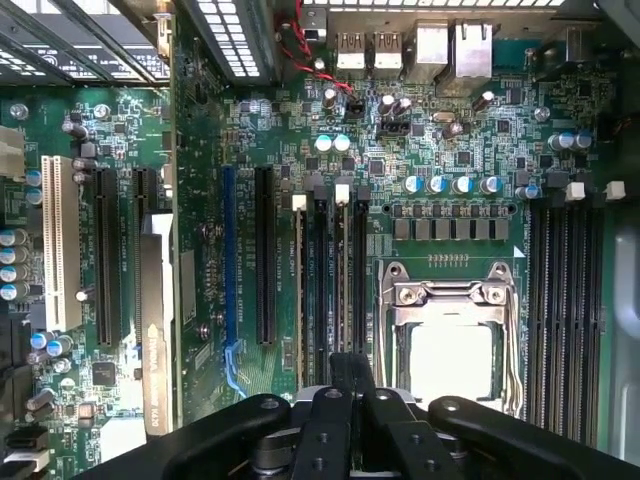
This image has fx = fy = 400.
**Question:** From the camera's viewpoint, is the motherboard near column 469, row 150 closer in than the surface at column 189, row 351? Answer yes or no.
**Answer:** no

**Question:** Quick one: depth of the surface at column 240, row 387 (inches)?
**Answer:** ~8.0 inches

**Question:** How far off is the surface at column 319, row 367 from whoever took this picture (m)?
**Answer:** ~0.206 metres

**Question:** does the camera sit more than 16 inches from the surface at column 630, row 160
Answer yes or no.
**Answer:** no

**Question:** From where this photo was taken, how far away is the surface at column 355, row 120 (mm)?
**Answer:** ~203 millimetres

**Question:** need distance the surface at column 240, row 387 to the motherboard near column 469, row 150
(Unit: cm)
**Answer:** ~17.2 centimetres

